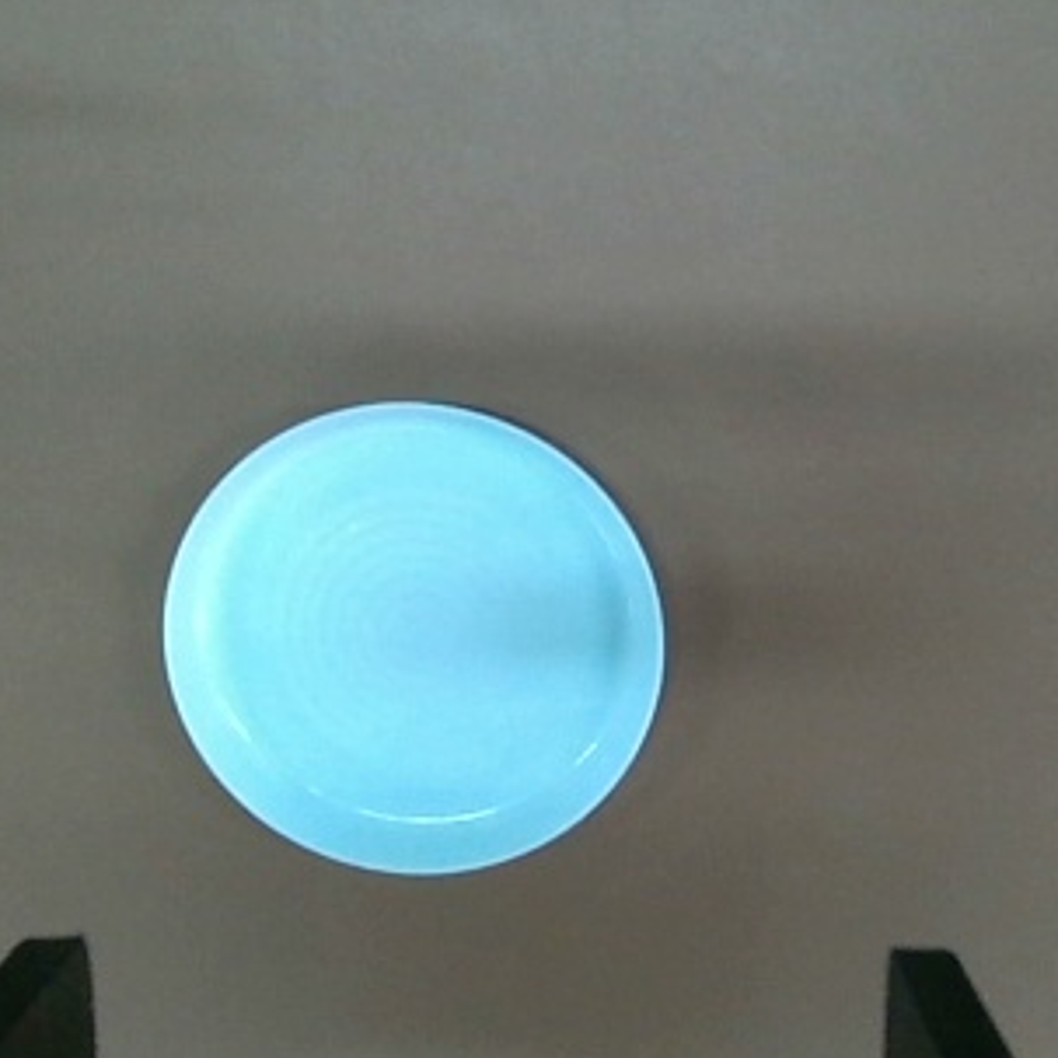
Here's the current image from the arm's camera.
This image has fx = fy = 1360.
Q: Give me the width of the pale blue plate, please. Answer in inches. Roughly is fine.
A: 7 inches.
